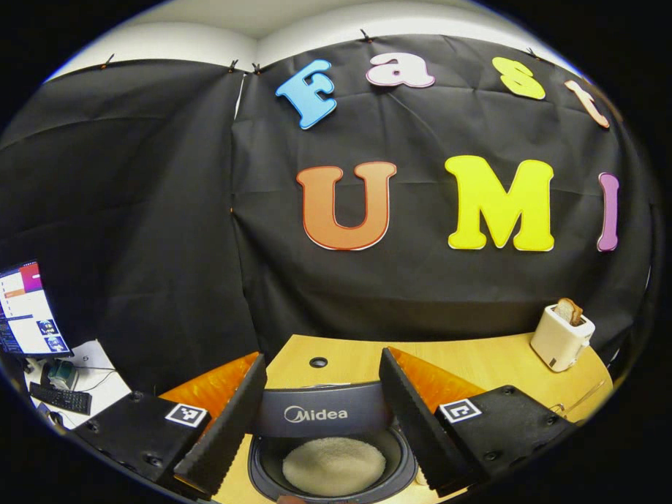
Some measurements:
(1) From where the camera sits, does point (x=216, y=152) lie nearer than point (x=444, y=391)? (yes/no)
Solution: no
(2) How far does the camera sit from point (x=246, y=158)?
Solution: about 0.734 metres
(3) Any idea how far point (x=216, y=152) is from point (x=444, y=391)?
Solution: about 0.915 metres
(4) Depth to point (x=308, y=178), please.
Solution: about 0.709 metres
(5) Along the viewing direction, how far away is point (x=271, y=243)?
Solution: about 0.762 metres
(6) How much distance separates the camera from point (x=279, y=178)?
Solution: about 0.738 metres
